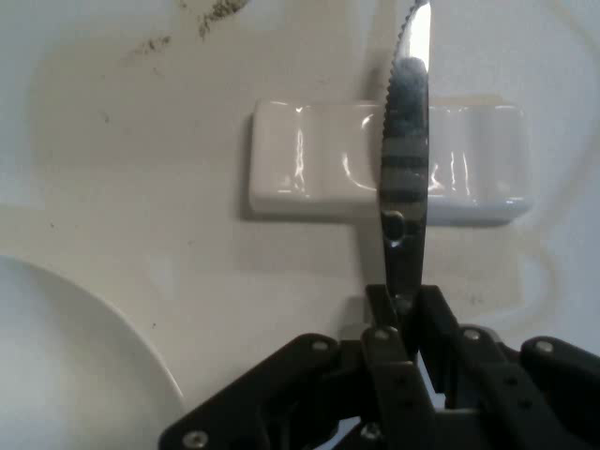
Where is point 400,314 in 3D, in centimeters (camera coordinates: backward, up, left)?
(-17.5, -2.8, -3.1)

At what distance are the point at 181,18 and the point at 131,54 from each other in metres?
0.02

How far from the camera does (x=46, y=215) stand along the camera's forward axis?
0.20 m

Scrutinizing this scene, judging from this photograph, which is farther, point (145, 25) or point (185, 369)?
point (145, 25)

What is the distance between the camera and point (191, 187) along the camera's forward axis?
0.677ft

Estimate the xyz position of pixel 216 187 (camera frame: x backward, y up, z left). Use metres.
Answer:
(-0.207, 0.014, 0.031)

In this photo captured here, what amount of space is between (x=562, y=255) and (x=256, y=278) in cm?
11.1

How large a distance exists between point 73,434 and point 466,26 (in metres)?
0.20

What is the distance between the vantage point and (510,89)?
0.22 m

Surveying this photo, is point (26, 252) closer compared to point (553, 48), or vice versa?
point (26, 252)

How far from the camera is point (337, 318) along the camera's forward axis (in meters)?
0.20

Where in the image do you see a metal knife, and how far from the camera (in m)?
[405, 159], 0.191 m

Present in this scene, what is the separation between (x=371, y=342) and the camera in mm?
133

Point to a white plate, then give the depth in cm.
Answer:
[66,367], 18.9 cm

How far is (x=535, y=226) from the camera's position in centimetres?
20.9

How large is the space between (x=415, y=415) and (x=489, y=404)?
0.052 ft

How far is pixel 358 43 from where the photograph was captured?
0.22m

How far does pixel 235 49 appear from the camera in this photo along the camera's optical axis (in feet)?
0.71
